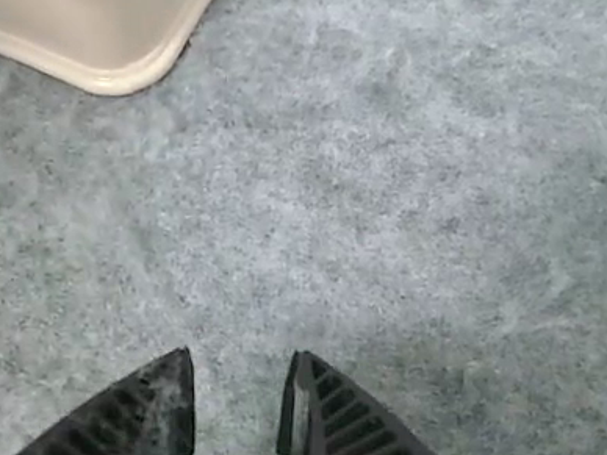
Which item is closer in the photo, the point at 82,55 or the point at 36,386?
the point at 36,386

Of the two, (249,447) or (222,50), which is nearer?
(249,447)

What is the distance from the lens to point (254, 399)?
0.16m

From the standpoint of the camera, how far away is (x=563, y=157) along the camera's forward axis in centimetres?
19.1

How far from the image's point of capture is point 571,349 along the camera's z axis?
170 mm

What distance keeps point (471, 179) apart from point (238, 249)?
0.208 ft

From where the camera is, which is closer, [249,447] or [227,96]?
[249,447]

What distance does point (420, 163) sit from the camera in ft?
0.62

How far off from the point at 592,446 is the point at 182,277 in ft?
0.33

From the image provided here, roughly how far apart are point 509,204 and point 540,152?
0.02 meters

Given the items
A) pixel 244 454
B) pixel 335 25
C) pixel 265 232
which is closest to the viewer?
pixel 244 454

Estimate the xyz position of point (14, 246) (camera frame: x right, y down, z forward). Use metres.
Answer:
(-0.074, 0.005, 0.176)

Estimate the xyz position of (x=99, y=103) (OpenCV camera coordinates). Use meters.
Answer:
(-0.057, -0.034, 0.194)

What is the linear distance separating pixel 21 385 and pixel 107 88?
3.25 inches

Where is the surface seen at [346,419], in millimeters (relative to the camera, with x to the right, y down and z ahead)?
(7, 32, 116)

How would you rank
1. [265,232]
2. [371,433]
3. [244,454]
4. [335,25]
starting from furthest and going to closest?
[335,25]
[265,232]
[244,454]
[371,433]

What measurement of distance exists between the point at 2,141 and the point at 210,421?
9.5cm

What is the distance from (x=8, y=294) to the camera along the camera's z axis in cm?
17.1

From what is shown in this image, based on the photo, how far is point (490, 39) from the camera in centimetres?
20.6

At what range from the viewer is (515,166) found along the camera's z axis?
190 mm

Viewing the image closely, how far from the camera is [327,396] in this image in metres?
0.12

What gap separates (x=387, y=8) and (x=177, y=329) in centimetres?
11.2

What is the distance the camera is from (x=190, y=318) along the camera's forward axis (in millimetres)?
170
